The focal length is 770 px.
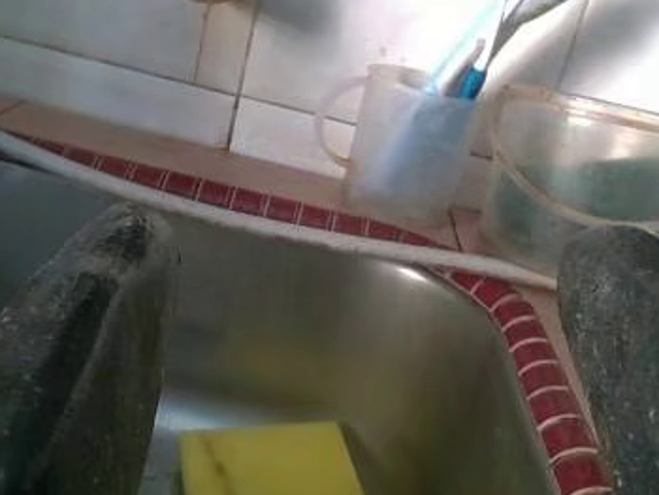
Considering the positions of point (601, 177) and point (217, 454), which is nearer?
point (601, 177)

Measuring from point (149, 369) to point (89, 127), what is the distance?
411 millimetres

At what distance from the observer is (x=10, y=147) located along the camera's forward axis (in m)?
0.403

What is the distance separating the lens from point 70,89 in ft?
1.565

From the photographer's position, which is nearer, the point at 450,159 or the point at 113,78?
the point at 450,159

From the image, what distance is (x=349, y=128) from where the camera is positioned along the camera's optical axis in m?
0.480

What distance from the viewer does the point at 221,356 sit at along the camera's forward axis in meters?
0.442

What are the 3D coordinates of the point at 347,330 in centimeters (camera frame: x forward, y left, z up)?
(43.0, -1.0, -4.6)

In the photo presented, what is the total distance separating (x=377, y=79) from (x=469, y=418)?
0.617ft

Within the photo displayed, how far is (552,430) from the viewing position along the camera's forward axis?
0.972ft

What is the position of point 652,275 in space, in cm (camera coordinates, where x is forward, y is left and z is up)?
(8.4, -3.5, -0.3)

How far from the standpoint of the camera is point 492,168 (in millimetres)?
409

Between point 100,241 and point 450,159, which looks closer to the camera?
point 100,241

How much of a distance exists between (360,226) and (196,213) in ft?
0.302

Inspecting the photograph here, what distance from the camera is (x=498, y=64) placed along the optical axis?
465 mm

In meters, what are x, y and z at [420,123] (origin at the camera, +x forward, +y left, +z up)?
(0.416, -0.050, 0.069)

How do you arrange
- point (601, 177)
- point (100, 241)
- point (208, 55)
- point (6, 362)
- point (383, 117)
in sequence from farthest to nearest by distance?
point (208, 55), point (383, 117), point (601, 177), point (100, 241), point (6, 362)

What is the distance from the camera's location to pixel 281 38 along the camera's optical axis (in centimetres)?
46.4

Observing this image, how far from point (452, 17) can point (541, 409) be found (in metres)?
0.251

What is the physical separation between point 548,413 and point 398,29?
255 mm

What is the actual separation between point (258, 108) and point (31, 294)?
0.418 meters

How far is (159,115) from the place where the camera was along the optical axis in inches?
18.98

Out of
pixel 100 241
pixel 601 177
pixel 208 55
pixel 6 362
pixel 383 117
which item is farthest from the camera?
pixel 208 55
